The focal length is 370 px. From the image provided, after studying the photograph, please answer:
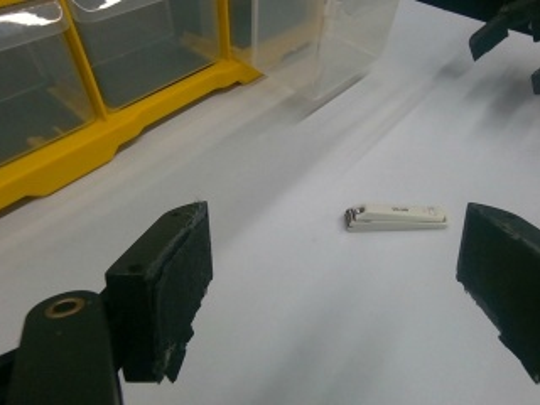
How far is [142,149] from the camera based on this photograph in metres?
0.290

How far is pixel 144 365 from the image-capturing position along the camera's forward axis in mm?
72

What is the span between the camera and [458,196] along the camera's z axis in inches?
10.38

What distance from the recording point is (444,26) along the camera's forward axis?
45.7 cm

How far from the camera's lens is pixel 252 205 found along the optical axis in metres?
0.256

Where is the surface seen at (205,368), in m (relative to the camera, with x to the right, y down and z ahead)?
(-0.032, 0.083, 0.187)

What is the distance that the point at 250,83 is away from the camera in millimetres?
354

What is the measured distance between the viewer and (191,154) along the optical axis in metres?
0.287

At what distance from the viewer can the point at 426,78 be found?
37.1 cm

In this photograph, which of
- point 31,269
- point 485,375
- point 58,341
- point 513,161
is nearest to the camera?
point 58,341

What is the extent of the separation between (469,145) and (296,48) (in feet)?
0.556

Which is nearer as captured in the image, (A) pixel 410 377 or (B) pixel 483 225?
(B) pixel 483 225

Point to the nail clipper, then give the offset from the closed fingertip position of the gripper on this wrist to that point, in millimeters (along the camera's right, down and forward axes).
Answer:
(395, 216), offset (63, 2, 124)

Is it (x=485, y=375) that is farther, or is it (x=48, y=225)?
(x=48, y=225)

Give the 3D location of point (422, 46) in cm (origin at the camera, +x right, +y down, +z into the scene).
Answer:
(18.1, -18.5, 41.7)

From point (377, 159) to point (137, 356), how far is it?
251 mm

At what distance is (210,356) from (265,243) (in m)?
0.075

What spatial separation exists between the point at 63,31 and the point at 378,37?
0.249 metres
